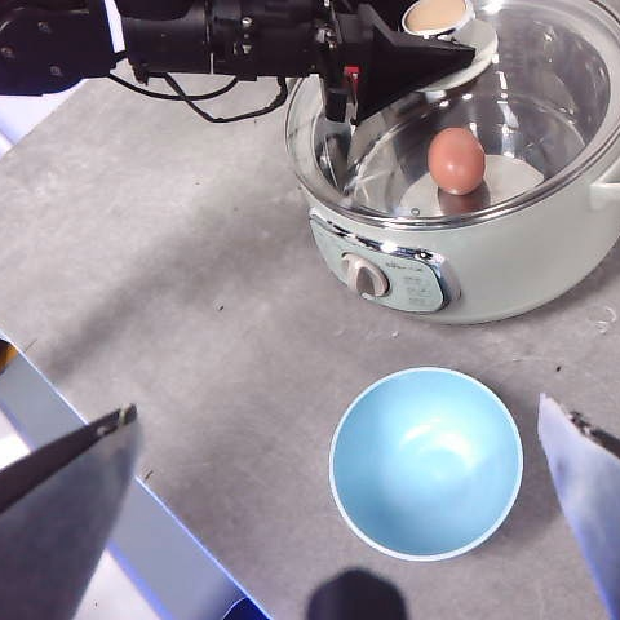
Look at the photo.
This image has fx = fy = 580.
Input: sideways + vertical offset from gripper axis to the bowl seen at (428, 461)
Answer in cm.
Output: 5.6 centimetres right / 17.1 centimetres down
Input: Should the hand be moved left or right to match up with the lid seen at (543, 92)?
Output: right
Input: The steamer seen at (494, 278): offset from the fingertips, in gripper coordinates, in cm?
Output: 9.7 centimetres right / 4.7 centimetres down / 24.7 centimetres forward
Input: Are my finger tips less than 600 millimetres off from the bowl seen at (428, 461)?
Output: yes
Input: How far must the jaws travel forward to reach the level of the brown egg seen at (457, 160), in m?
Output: 0.329 metres
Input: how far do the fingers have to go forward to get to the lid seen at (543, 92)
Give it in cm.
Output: 36.6 centimetres
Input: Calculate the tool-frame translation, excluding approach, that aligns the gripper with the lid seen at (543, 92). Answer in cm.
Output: 15.2 centimetres right / 6.5 centimetres up
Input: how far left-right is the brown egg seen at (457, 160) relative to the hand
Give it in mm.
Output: 83 millimetres right
